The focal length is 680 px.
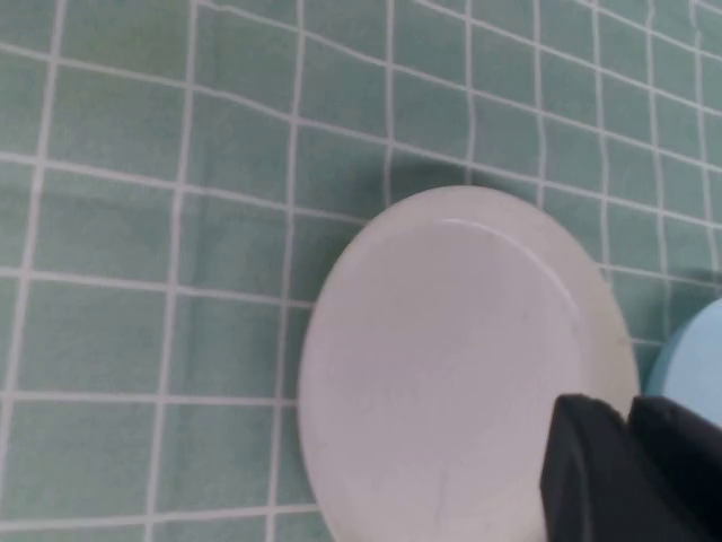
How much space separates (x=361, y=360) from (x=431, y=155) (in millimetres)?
112

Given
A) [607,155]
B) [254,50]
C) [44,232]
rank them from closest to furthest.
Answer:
[44,232]
[254,50]
[607,155]

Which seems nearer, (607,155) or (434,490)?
(434,490)

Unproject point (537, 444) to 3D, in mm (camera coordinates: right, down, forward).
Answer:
(86, 77, 322)

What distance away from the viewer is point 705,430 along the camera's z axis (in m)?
0.10

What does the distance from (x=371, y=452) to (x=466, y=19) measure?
0.760 feet

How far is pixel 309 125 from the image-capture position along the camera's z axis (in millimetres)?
311

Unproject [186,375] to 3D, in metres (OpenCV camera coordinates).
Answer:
(-0.065, 0.037, 0.265)

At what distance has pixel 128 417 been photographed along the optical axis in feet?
0.83

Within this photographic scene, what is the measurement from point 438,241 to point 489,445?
98 mm

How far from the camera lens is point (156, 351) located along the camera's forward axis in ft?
0.86

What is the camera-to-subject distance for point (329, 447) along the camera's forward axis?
11.10 inches

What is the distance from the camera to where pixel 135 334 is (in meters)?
0.26

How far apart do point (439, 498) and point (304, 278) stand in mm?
111

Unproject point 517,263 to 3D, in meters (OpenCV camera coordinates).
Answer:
(0.084, -0.008, 0.350)

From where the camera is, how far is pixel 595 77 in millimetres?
405

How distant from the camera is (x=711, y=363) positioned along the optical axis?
1.242ft

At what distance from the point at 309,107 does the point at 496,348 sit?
0.469 feet

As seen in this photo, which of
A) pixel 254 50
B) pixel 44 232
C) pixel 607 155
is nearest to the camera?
pixel 44 232

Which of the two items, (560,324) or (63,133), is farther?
(560,324)

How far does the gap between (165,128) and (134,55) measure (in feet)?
0.10

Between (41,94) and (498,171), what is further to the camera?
(498,171)

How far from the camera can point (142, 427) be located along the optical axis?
10.01 inches
